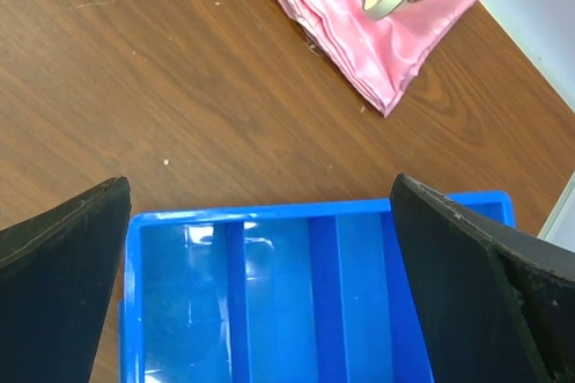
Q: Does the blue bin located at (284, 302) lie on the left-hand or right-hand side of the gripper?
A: Right
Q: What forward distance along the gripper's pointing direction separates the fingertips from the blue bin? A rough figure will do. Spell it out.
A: Seven centimetres
